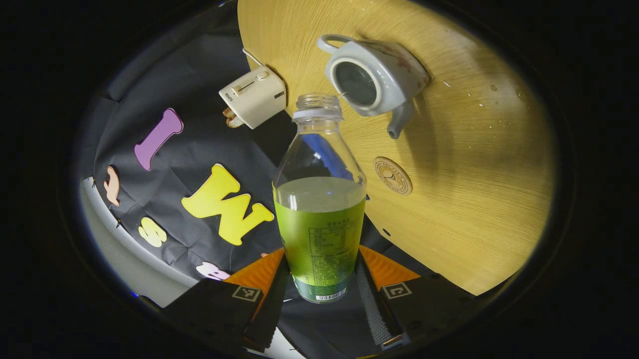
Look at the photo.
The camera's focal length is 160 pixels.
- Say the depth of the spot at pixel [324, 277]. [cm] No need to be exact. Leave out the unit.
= 10
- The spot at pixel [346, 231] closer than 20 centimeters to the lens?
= Yes
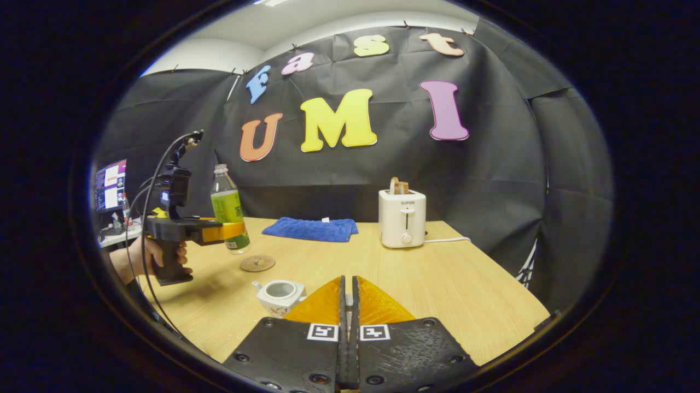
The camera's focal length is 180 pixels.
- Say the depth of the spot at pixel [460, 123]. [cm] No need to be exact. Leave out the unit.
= 53
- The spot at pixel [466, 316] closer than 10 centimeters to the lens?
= No
